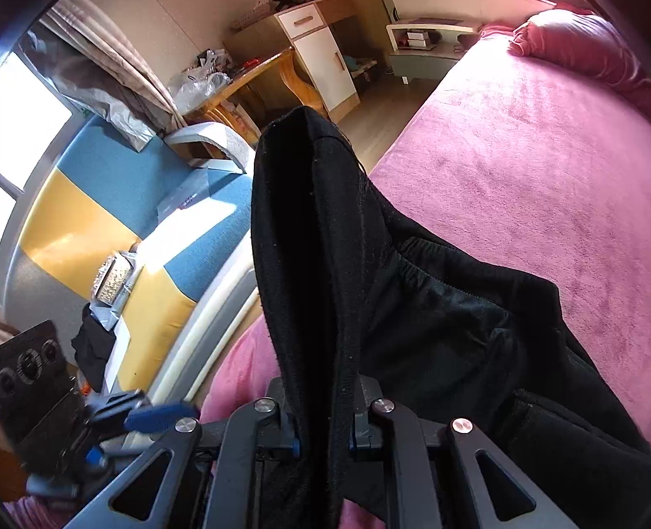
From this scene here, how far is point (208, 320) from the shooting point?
0.69m

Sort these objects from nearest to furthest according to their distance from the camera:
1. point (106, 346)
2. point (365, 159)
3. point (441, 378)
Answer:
point (441, 378), point (106, 346), point (365, 159)

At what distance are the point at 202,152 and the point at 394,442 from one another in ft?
4.54

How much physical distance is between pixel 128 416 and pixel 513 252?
1.181 feet

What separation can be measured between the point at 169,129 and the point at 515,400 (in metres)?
1.30

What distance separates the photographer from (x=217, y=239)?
628mm

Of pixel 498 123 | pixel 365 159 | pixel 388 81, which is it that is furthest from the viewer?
pixel 388 81

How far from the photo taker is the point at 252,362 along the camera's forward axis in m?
0.29

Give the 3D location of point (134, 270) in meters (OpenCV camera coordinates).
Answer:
(-0.683, 0.007, 0.738)

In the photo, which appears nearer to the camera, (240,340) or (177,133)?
(240,340)

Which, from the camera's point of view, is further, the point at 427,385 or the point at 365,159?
the point at 365,159

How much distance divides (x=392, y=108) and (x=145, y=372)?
1621 millimetres

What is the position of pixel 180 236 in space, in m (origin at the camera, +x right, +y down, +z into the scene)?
(-0.451, -0.095, 0.715)

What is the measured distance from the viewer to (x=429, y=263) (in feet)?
0.75

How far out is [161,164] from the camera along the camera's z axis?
2.895ft

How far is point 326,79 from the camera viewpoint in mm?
1111

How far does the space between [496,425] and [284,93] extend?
143.9 centimetres

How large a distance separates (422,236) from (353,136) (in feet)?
3.78

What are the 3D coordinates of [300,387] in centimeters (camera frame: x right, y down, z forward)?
(-0.8, 4.0, 7.7)

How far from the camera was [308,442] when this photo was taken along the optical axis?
7.3 cm

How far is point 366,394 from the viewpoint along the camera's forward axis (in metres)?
0.09

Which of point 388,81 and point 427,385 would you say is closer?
point 427,385

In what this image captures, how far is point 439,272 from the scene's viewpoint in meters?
0.22
